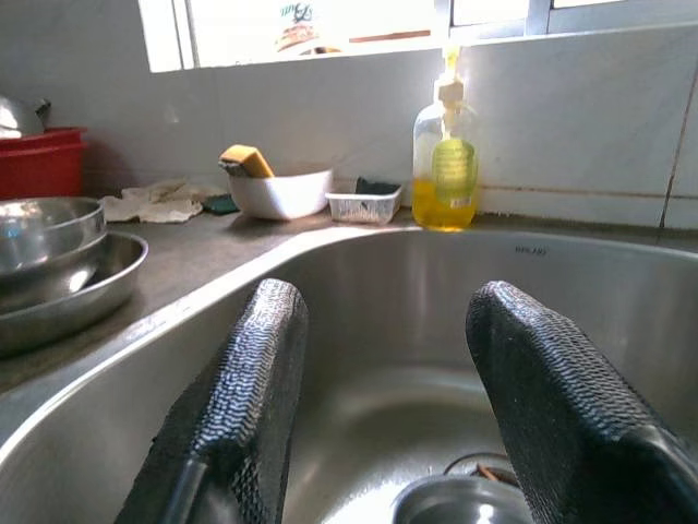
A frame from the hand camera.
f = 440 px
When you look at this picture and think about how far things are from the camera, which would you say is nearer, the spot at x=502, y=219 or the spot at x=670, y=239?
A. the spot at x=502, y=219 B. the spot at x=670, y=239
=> B.
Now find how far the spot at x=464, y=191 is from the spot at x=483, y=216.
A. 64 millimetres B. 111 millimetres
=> A.
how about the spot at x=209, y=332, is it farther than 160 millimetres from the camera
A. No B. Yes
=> B.
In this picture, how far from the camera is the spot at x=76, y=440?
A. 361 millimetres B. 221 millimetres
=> B.
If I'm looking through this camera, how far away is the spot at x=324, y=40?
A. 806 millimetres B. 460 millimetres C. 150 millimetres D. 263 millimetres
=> A.
